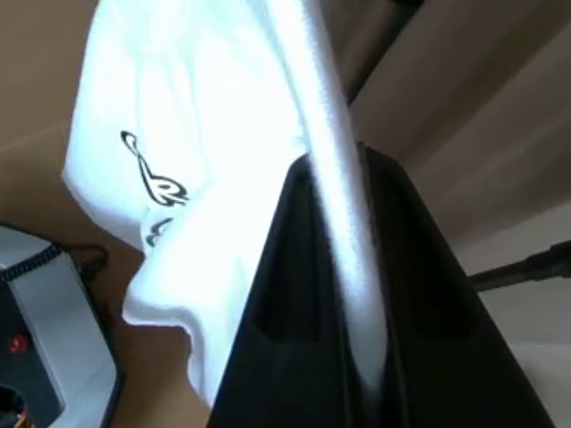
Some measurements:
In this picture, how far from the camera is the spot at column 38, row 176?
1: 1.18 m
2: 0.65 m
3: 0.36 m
1: 1.18 m
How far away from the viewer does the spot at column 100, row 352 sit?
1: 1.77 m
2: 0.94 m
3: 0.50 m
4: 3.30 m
2: 0.94 m
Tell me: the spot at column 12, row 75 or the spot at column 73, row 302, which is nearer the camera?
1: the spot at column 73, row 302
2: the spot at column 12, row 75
1: the spot at column 73, row 302
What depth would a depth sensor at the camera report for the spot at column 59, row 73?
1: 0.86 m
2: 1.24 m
2: 1.24 m
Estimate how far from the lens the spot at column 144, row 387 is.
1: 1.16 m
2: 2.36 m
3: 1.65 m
1: 1.16 m
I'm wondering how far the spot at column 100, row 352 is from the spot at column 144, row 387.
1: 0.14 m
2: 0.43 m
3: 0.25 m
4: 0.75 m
3: 0.25 m
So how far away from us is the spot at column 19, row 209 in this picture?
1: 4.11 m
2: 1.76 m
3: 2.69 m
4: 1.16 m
4: 1.16 m
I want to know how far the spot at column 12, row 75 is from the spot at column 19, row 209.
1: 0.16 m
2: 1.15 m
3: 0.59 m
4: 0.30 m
4: 0.30 m
